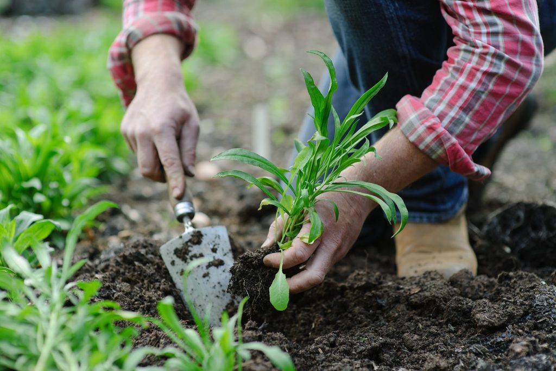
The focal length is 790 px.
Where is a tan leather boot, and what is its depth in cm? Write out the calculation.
Location: (435, 248)
Opposite edges: (396, 253), (469, 244)
Size in the image = √((469 - 396)² + (253 - 244)²) = 74 px
Real size ≈ 10.6 cm
Distance from the camera = focal length × real size / size in the image = 790 × 10.6 / 74 = 113.2 cm
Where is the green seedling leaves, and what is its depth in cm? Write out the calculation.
Location: (320, 170)
Opposite edges: (271, 302), (384, 75)
Size in the image = √((384 - 271)² + (302 - 75)²) = 254 px
Real size ≈ 28.2 cm
Distance from the camera = focal length × real size / size in the image = 790 × 28.2 / 254 = 87.7 cm
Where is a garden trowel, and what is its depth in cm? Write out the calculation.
Location: (206, 273)
Opposite edges: (185, 190), (219, 324)
Size in the image = √((219 - 185)² + (324 - 190)²) = 138 px
Real size ≈ 16.8 cm
Distance from the camera = focal length × real size / size in the image = 790 × 16.8 / 138 = 96.2 cm
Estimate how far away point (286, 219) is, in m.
0.903
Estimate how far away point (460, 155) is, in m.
0.893
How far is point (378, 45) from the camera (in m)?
1.055
